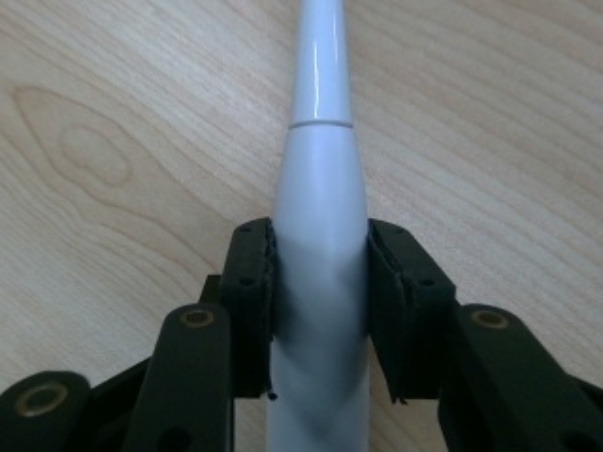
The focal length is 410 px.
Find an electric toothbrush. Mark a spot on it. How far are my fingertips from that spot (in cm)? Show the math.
Where the fingertips would meet: pixel (314, 249), depth ≈ 11.2 cm
Electric toothbrush: pixel (319, 217), depth ≈ 8.7 cm
Forward = object depth - fingertip depth = 8.7 - 11.2 = -2.5 cm
Right of the fingertips ≈ -0.1 cm
Down from the fingertips ≈ -0.8 cm
Distance = sqrt(forward^2 + right^2 + down^2) = sqrt((-2.5)^2 + (-0.1)^2 + (-0.8)^2) = 2.6 cm
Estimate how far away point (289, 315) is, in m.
0.088
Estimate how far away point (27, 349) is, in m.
0.121
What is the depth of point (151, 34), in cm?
12.2
